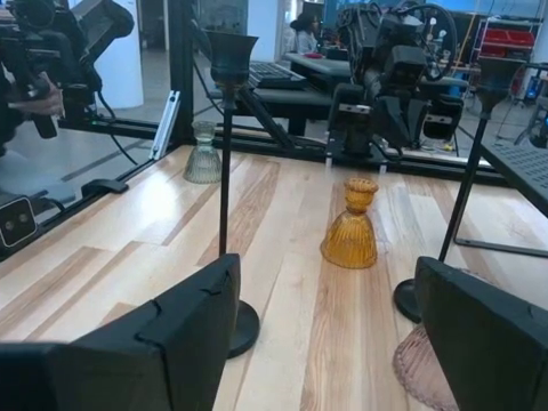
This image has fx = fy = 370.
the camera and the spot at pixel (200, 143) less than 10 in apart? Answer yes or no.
no
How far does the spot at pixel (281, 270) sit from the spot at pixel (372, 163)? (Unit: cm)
Just about 39.1 cm.
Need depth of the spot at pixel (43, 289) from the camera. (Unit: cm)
It's roughly 34.8 cm from the lens.
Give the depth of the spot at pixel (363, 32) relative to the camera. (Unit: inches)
I'd say 23.2 in.
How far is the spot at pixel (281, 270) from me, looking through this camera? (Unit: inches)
The depth is 15.9 in.
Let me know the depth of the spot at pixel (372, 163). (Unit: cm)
Somewhere near 71.5 cm.
